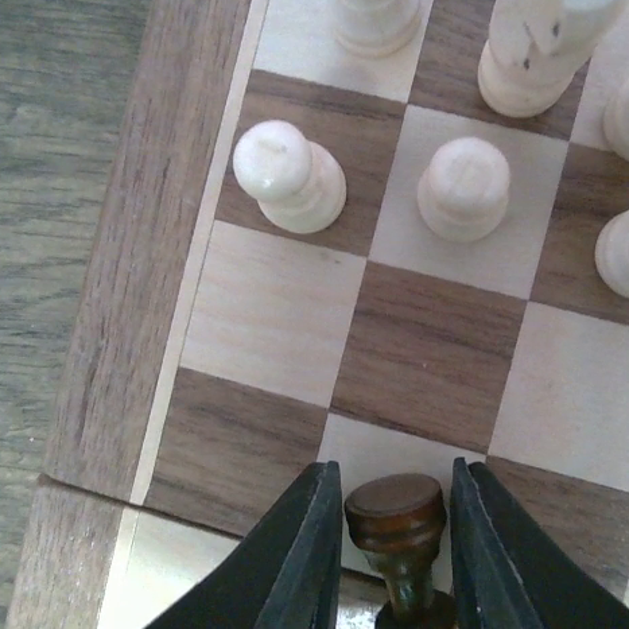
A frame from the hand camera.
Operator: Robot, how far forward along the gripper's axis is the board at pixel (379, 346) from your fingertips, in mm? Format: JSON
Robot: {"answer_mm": 15}
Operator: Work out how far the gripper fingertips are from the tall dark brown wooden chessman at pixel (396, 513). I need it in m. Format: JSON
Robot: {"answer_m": 0.008}
